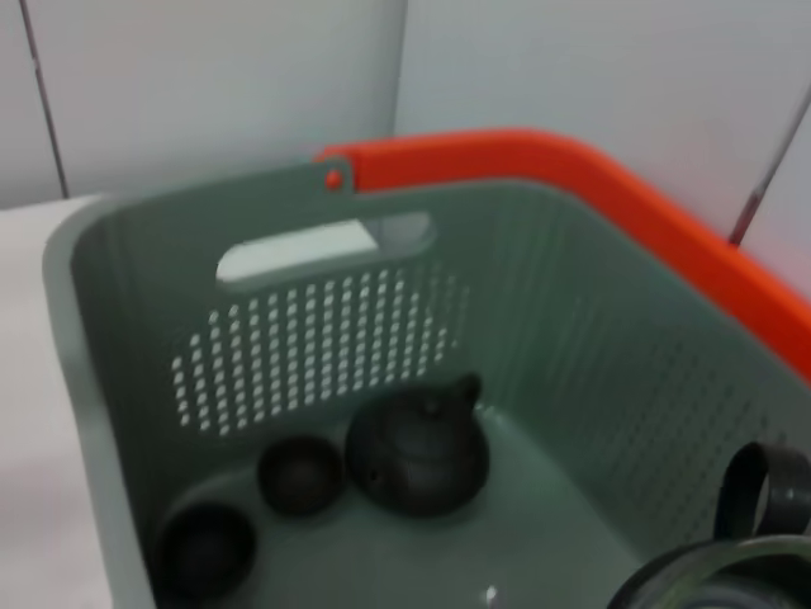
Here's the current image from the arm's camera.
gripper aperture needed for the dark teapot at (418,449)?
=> Approximately 8 cm
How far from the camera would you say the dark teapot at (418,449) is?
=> Approximately 40 cm
